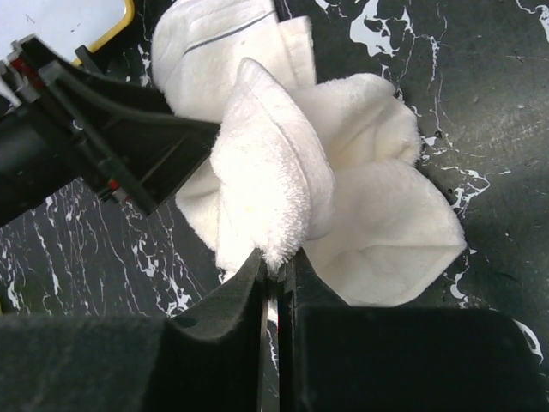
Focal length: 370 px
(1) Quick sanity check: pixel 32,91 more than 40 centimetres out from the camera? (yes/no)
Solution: no
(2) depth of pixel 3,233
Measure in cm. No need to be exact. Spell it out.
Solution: fifty-seven centimetres
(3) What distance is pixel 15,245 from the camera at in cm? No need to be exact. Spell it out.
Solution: fifty-five centimetres
